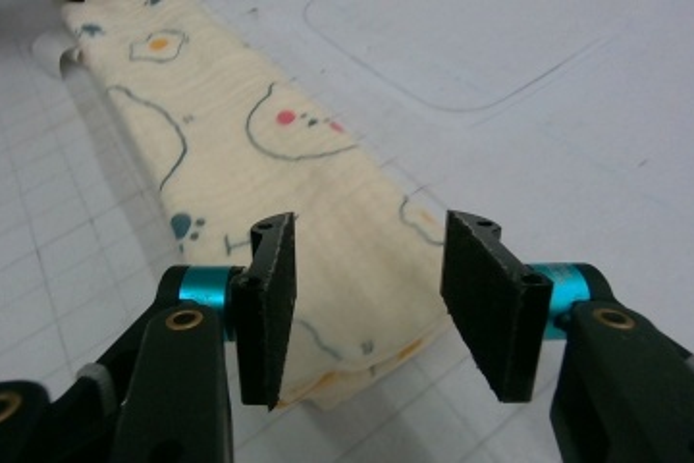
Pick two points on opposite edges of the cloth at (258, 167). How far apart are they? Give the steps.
Real size ~ 7.2 cm
Endpoints: (170, 225), (332, 120)
Size in pixels = sqrt((332 - 170)**2 + (225 - 120)**2) = 193 px
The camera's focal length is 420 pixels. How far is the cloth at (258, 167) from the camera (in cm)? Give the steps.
Depth = focal length * real size / size in pixels = 420 * 7.2 / 193 = 15.7 cm
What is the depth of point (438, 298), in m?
0.108
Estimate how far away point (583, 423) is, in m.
0.063
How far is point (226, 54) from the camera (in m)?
0.199
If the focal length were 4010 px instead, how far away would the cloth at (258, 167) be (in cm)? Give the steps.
Depth = focal length * real size / size in pixels = 4010 * 7.2 / 193 = 149.6 cm
